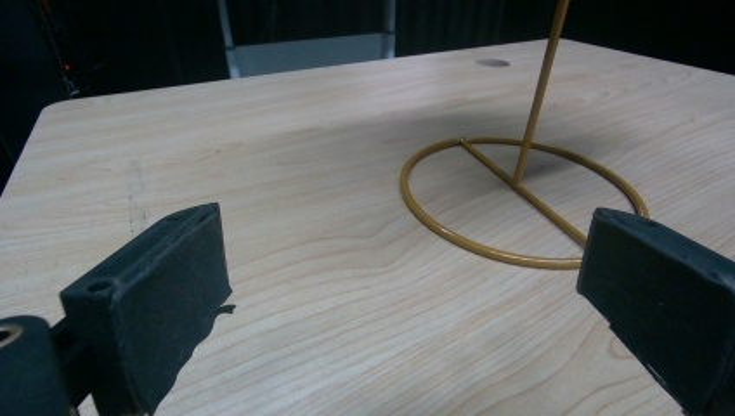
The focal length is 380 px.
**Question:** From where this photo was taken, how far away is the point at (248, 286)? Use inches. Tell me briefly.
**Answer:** From where the picture was taken, the point at (248, 286) is about 7.4 inches away.

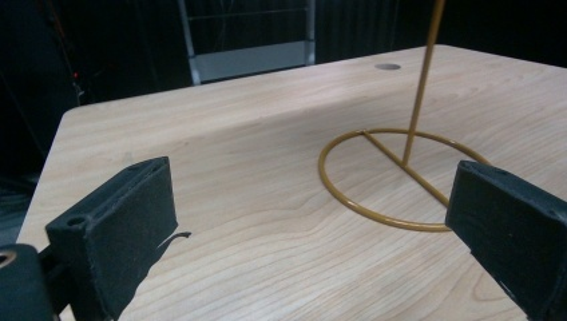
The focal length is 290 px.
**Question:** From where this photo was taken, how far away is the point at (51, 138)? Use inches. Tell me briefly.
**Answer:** From where the picture was taken, the point at (51, 138) is about 45.6 inches away.

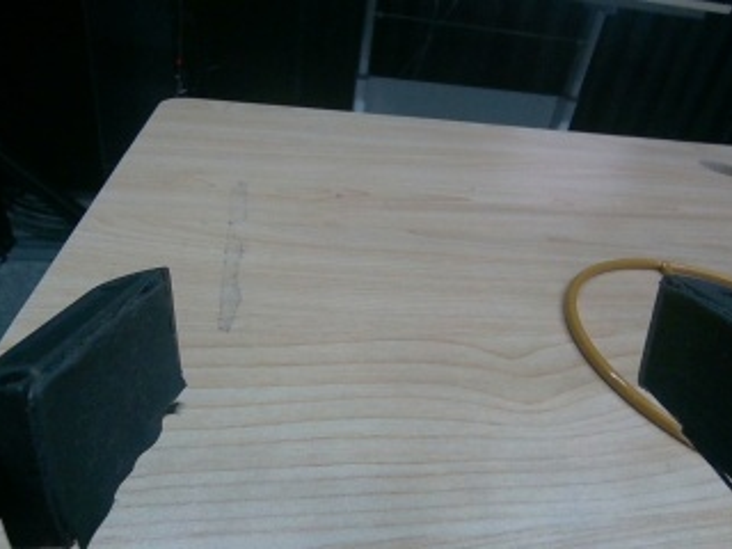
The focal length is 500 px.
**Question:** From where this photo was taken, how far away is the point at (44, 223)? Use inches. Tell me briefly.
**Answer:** From where the picture was taken, the point at (44, 223) is about 51.3 inches away.

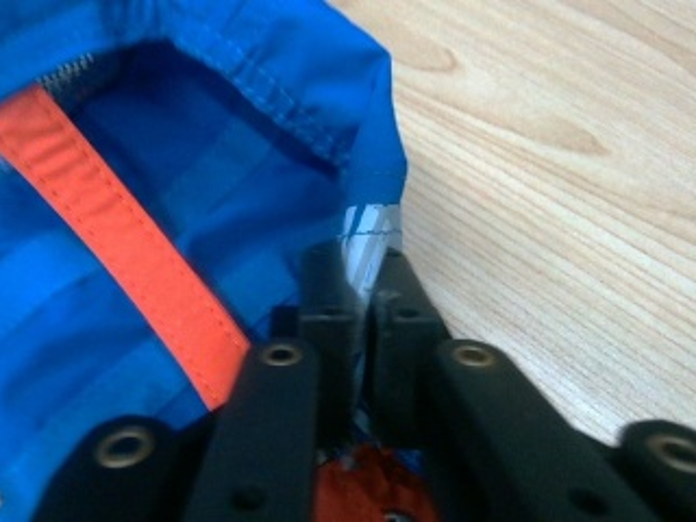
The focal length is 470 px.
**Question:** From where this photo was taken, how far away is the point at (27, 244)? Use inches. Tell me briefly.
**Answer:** From where the picture was taken, the point at (27, 244) is about 3.6 inches away.

